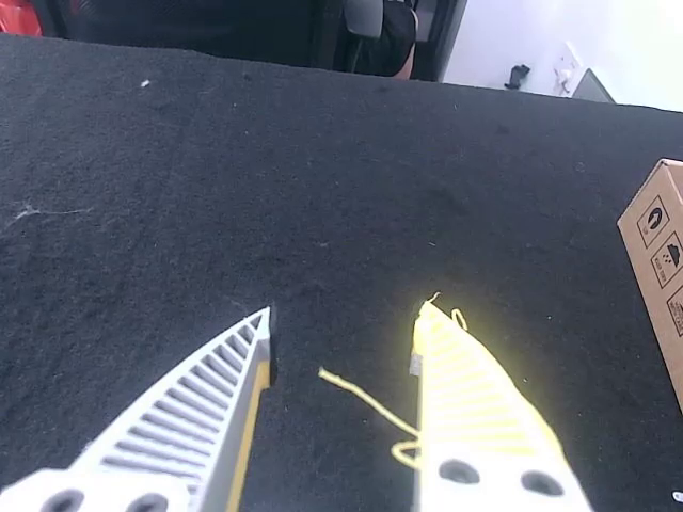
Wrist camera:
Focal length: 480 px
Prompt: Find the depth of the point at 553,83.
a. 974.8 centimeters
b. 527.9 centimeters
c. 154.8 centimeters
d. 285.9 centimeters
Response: c

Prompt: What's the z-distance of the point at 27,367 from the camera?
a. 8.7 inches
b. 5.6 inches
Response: a

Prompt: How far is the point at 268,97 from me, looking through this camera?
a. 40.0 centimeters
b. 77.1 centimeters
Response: a

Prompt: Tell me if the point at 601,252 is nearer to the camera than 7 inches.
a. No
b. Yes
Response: a

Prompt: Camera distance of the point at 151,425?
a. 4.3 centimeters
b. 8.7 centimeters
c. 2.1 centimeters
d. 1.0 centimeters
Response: b

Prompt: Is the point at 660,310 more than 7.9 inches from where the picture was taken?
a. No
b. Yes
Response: b

